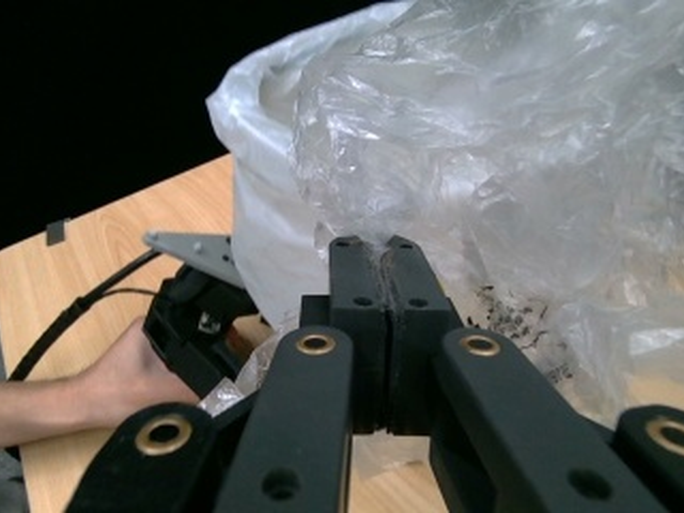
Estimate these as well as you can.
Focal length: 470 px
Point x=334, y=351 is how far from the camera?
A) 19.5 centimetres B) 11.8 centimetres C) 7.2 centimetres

C

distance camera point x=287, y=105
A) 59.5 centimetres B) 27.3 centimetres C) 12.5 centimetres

B

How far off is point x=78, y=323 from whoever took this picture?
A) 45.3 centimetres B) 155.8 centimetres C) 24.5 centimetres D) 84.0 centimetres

A

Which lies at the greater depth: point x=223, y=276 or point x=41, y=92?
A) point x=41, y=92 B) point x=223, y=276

A

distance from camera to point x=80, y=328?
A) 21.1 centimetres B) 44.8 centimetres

B

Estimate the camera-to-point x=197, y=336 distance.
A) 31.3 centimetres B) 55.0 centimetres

A

